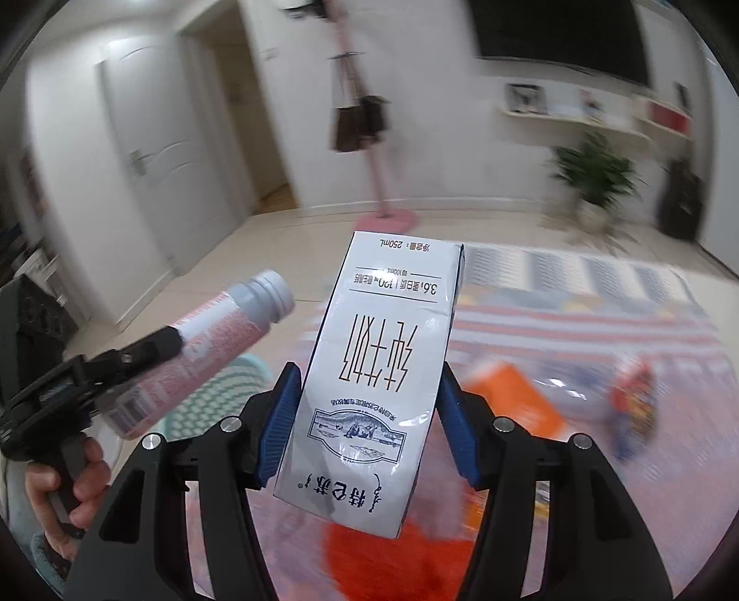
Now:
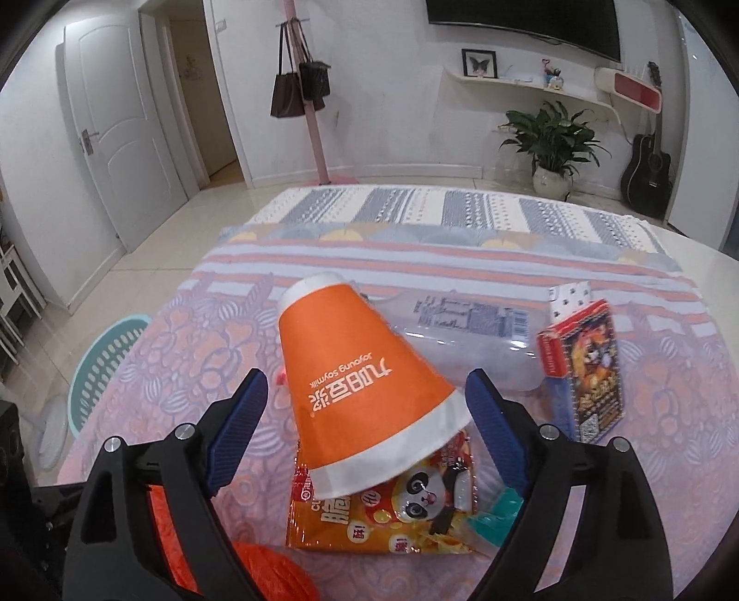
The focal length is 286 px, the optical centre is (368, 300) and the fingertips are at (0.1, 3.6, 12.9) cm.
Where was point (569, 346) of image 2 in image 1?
[628, 392]
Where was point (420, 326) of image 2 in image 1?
[543, 381]
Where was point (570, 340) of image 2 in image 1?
[630, 390]
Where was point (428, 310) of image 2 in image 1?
[546, 371]
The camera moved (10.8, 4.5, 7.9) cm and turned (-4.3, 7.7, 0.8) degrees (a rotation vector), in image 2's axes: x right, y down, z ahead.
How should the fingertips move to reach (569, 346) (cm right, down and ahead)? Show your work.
In image 1: (628, 392)
Lens distortion: too large to triangulate
Depth: about 12.8 cm
Right of the camera: about 11.1 cm
Down from the camera: about 2.5 cm
Offset = (right, down, depth) - fingertips = (11.1, 2.5, 12.8) - (0.1, 3.6, 12.9) = (11.0, -1.1, -0.1) cm
If I closed now, would that point be between the fingertips? no
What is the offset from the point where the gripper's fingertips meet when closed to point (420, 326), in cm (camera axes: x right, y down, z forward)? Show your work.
In image 1: (543, 381)
Lens distortion: too large to triangulate
Depth: about 18.1 cm
Right of the camera = (x - centre x) * depth / focal length = (420 - 368) * 18.1 / 286 = 3.3 cm
Down from the camera = (y - centre y) * depth / focal length = (326 - 300) * 18.1 / 286 = 1.6 cm
Offset = (right, down, depth) - fingertips = (3.3, 1.6, 18.1) - (0.1, 3.6, 12.9) = (3.2, -2.0, 5.2) cm
If I closed now, would that point be between the fingertips? no
